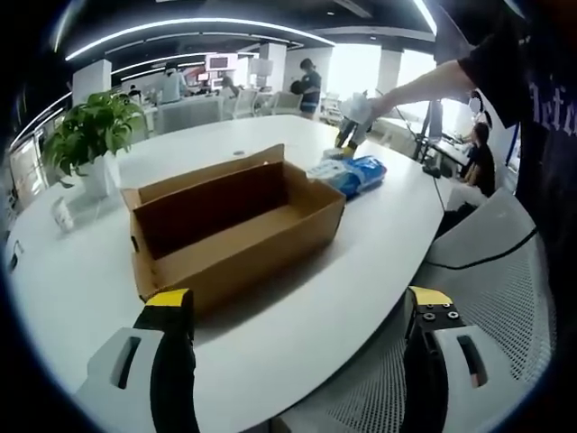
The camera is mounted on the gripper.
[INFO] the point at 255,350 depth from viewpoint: 17.4 centimetres
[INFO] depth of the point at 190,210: 27.4 centimetres
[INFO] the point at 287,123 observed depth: 104.8 centimetres
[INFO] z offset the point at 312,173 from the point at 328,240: 6.8 centimetres
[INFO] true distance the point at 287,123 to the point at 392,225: 90.6 centimetres
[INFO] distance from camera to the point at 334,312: 22.4 centimetres
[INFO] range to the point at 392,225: 37.7 centimetres
